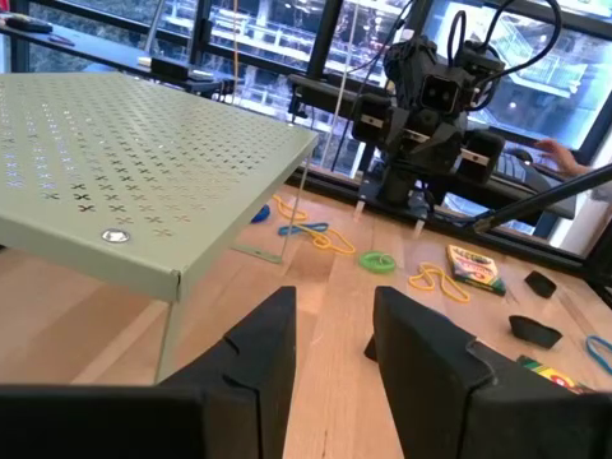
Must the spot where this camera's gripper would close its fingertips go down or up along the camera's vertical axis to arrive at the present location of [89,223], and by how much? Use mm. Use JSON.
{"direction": "up", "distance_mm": 22}

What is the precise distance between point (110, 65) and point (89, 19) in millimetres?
1834

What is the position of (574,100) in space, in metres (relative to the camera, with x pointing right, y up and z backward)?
(1.986, 0.958, -3.090)

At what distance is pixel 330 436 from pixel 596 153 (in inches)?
140.69

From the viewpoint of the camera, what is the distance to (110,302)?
1.103ft

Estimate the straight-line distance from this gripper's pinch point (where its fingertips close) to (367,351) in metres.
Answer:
0.28

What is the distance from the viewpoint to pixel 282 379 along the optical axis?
0.251ft

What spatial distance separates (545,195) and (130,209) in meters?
0.68

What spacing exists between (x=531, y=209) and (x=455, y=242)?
0.427ft

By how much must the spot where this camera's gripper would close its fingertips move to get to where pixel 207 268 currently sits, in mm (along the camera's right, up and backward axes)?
(-45, 5, -45)

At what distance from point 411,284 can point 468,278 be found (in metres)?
0.10

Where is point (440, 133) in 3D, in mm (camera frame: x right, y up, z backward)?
(164, 117, -508)

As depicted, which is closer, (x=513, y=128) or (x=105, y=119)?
(x=105, y=119)

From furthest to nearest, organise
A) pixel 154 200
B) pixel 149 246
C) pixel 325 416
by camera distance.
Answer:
1. pixel 325 416
2. pixel 154 200
3. pixel 149 246

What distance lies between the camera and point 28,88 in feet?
0.94

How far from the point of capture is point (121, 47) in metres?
2.30

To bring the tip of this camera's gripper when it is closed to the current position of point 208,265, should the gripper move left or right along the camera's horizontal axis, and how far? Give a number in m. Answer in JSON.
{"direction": "left", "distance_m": 0.044}

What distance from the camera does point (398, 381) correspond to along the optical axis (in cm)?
8.7

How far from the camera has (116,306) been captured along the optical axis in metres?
0.33

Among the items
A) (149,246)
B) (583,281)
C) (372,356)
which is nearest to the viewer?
(149,246)

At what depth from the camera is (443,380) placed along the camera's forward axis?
0.07m

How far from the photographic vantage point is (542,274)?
0.63 meters

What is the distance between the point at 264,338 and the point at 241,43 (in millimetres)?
3570

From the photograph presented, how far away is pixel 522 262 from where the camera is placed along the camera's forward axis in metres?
0.71

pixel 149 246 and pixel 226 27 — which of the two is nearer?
pixel 149 246

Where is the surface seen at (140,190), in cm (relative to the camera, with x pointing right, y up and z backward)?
(-7.5, 1.8, -18.5)
